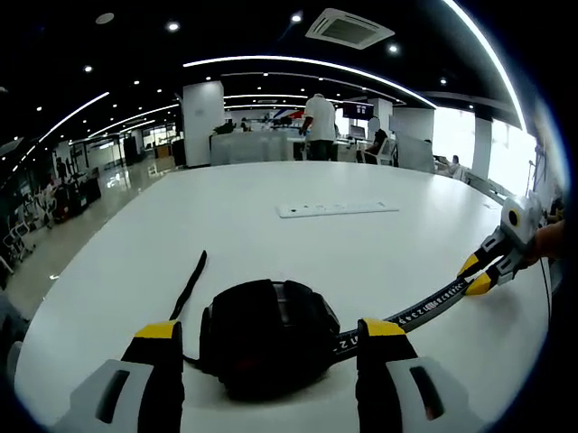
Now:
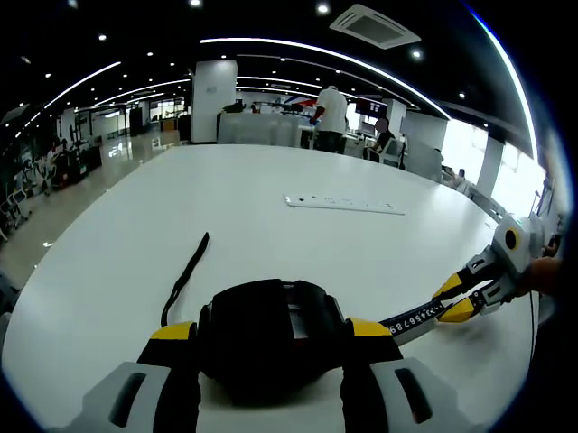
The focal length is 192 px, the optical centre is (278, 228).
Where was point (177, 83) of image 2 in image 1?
[166, 109]
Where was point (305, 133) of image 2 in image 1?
[297, 145]
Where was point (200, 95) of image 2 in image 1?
[190, 118]
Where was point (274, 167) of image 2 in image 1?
[267, 182]
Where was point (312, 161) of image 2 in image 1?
[306, 172]
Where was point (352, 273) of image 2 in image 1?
[350, 273]
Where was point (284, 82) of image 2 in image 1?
[271, 97]
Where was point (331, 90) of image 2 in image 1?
[317, 98]
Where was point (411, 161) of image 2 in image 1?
[403, 156]
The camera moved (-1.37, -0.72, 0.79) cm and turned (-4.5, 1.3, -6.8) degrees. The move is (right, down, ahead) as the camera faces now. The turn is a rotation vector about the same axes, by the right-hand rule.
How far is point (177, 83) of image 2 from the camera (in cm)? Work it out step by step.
In image 1: (166, 109)
Lens distortion: too large to triangulate
Depth by eye ~ 382.3 cm
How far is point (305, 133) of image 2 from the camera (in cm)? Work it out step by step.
In image 1: (297, 145)
Lens distortion: too large to triangulate
Depth by eye ~ 333.5 cm
